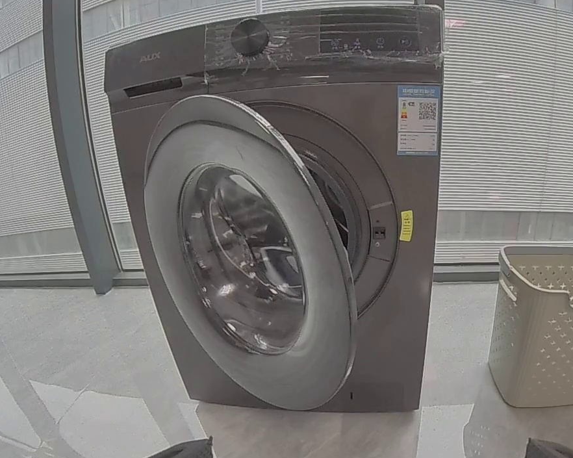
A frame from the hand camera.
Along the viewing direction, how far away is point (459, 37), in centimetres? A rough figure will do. 101 cm
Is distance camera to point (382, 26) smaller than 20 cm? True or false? False
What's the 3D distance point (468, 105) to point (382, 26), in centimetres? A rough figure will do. 82 cm
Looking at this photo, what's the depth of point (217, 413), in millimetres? 789 mm
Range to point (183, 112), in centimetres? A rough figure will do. 43 cm
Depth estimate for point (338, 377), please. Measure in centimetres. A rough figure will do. 37 cm
